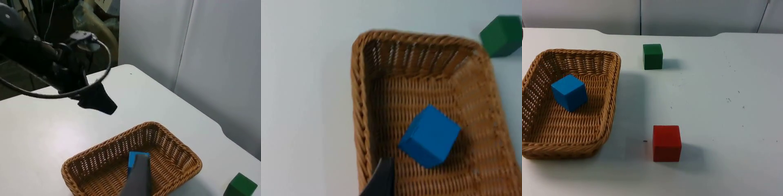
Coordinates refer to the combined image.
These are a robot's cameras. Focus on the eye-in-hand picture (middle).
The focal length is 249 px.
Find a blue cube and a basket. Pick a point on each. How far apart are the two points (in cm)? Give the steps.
Blue cube: pixel (430, 136), depth ≈ 29.9 cm
Basket: pixel (363, 123), depth ≈ 28.1 cm
Offset in the image plane ≈ 8.0 cm
Depth offset = 29.9 − 28.1 = 1.8 cm
Distance = √(offset in the image plane² + depth offset²) = √(8.0² + 1.8²) = 8.2 cm
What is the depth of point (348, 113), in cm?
34.5
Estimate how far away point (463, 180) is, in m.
0.352
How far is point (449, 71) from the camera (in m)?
0.396
